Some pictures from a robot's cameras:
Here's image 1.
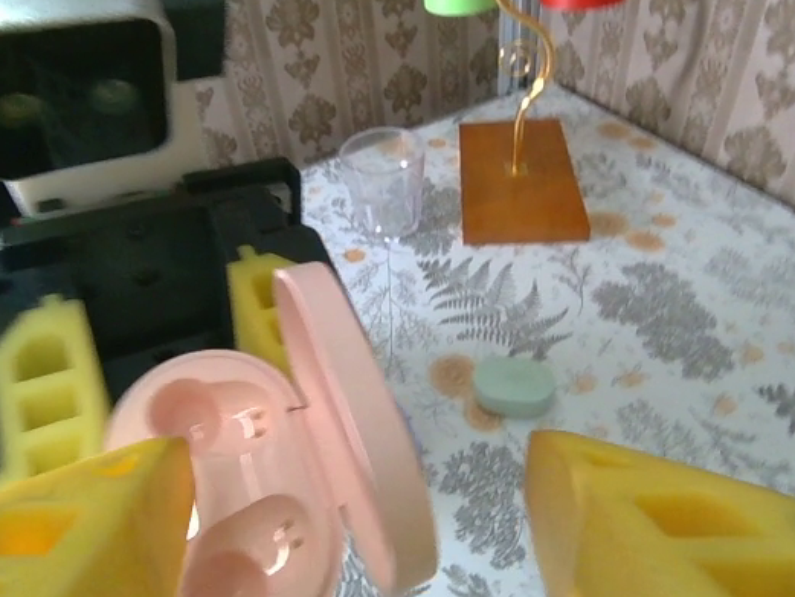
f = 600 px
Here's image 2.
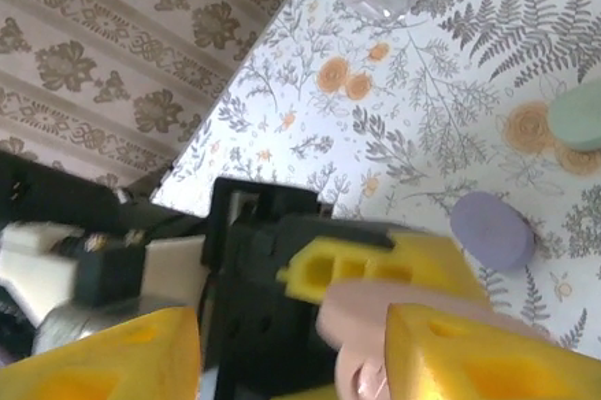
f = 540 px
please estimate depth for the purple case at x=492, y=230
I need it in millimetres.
359 mm from the camera.
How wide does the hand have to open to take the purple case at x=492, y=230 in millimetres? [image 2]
Somewhere near 41 mm.
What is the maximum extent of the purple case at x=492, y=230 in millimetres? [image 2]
around 61 mm
